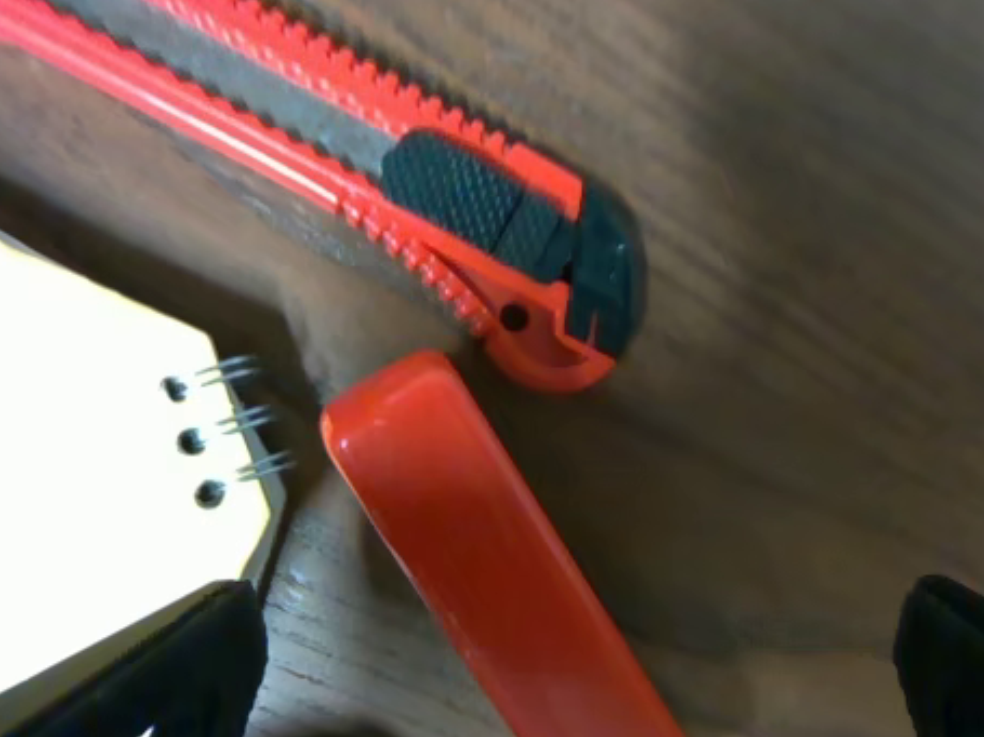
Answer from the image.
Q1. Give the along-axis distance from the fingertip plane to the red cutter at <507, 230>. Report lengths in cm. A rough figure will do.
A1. 5 centimeters

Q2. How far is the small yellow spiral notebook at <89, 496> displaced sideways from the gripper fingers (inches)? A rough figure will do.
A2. left: 3 inches

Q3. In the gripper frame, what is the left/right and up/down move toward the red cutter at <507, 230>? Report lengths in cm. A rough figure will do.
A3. left: 1 centimeter and up: 4 centimeters

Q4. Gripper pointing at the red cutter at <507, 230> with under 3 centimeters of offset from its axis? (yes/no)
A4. no

